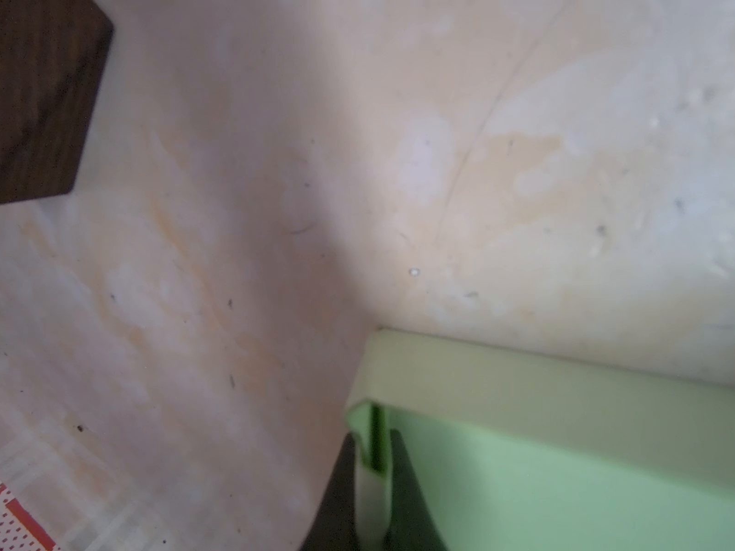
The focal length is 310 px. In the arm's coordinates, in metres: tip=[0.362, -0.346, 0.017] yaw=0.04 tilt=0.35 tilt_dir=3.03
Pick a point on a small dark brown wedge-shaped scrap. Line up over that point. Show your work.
Small dark brown wedge-shaped scrap: at (15, 67)
Where the gripper would land: (381, 421)
Offset right in the image ≈ -0.096 m
Offset up in the image ≈ 0.097 m
Image right, in the arm's axes = (cos(yaw), sin(yaw)) = (cos(0.04), sin(0.04)) = (0.999, 0.040)
Image up, in the arm's axes = (-sin(yaw), cos(yaw)) = (-0.040, 0.999)
Move = offset right * image right + offset up * image up = -0.096 * (0.999, 0.040) + 0.097 * (-0.040, 0.999) = (-0.100, 0.093) m
Target = tip + move = (0.362, -0.346) + (-0.100, 0.093) = (0.262, -0.253) m
Length of the move = sqrt((-0.100)^2 + 0.093^2) = 0.137 m
Lined up already (within 0.02 m)? 0.137 >= 0.02, so no
